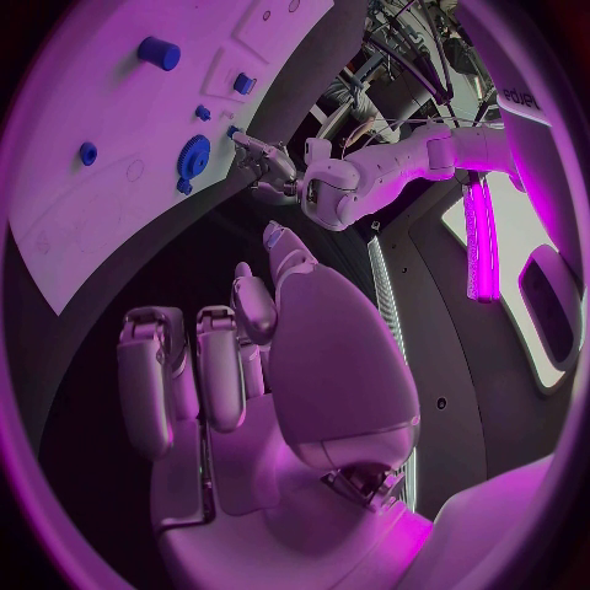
Give me the range from the camera to the point at (192, 141). [cm] Tell me briefly. It's 16.9cm away.
What's the front-to-back distance from the point at (165, 160) to the point at (273, 119), relative to the camera in cm? Tell me briefly. Just about 19.4cm.
How far back from the lens is the point at (224, 145) in cm? Tell me briefly. I'd estimate 25.2cm.
Depth reading at the point at (414, 202) in cm? Tell me briefly. It's roughly 230.0cm from the lens.
Camera distance of the point at (386, 269) in cm? Tell me briefly. Roughly 215.2cm.
